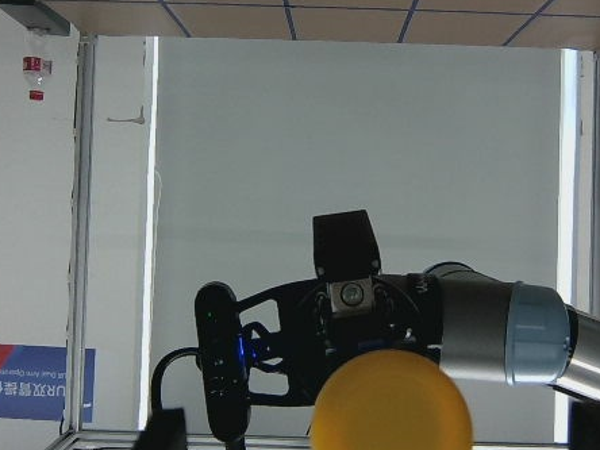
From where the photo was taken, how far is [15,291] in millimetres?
2575

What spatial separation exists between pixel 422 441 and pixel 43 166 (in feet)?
8.628

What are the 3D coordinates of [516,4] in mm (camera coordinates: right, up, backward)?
(402, 409, -1132)

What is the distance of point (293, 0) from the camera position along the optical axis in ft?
3.779

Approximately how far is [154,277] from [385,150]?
108.0 centimetres

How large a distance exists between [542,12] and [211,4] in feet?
2.087

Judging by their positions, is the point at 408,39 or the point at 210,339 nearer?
the point at 210,339

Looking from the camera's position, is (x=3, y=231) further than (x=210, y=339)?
Yes

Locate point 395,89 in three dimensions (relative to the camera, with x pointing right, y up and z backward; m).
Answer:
(0.384, 0.544, -2.496)

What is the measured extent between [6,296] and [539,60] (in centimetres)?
232.8

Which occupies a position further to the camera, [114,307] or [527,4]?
[114,307]

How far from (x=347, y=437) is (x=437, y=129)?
7.998 feet

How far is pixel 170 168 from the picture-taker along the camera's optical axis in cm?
260.4

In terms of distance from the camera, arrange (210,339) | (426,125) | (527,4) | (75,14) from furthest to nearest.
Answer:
1. (426,125)
2. (75,14)
3. (527,4)
4. (210,339)

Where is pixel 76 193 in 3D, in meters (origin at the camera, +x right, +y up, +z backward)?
(-0.490, 0.069, -1.402)

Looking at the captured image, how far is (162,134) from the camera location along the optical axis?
259.9cm

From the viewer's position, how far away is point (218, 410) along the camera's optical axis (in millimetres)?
365

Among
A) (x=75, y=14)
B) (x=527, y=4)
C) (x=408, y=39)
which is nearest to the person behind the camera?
(x=527, y=4)

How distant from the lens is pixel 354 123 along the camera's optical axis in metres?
2.519

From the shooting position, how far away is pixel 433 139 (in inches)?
98.12

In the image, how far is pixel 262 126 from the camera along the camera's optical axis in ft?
8.386

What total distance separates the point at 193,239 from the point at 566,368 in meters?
2.180

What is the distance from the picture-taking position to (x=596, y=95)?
1.347 m
